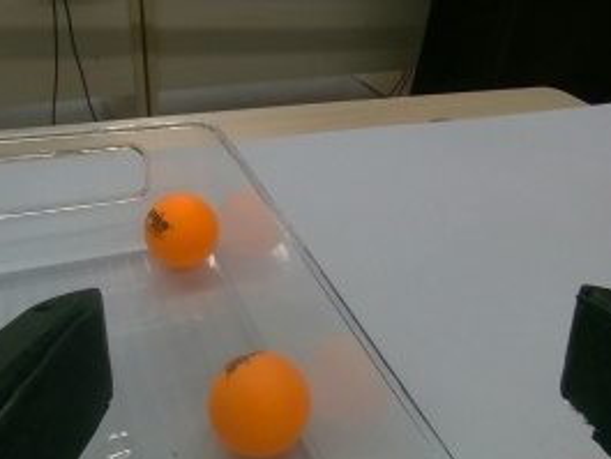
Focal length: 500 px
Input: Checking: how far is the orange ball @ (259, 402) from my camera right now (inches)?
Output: 7.2 inches
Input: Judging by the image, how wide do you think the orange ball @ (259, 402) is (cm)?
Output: 3.8 centimetres
